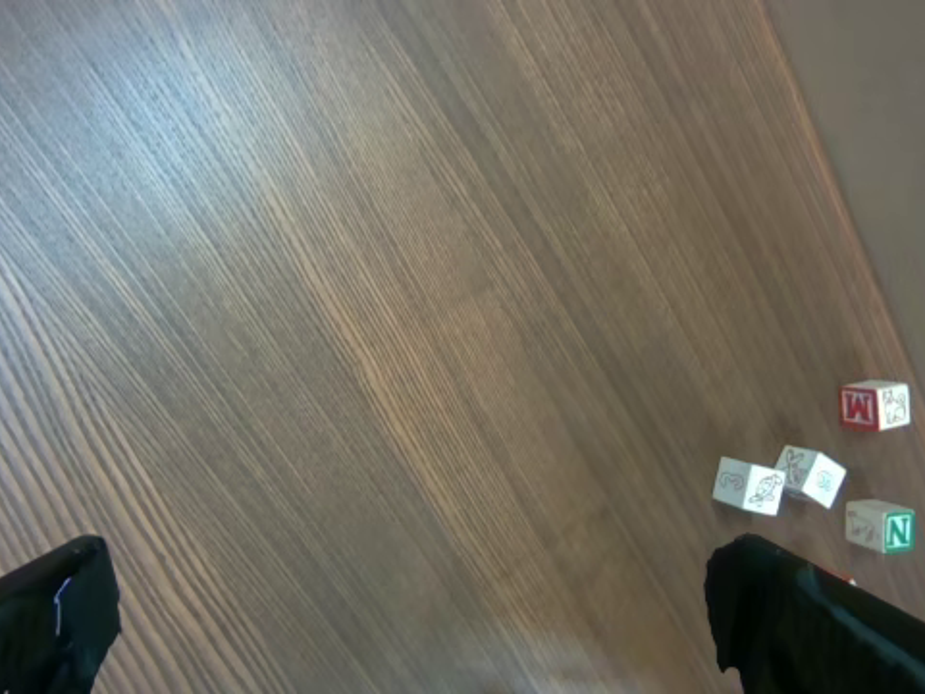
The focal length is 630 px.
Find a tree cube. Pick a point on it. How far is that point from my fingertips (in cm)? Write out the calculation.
Where the fingertips would meet: at (418, 570), depth: about 9.5 cm
Tree cube: at (873, 401), depth: about 44.3 cm
Forward = object depth - fingertip depth = 44.3 - 9.5 = 34.8 cm
Right of the fingertips: about 32.2 cm
Down from the fingertips: about 0.4 cm
Straight-line distance = sqrt(forward^2 + right^2 + down^2) = sqrt(34.8^2 + 32.2^2 + 0.4^2) = 47.4 cm
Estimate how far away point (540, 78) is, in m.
0.393
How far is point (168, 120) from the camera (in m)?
0.329
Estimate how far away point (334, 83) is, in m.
0.355
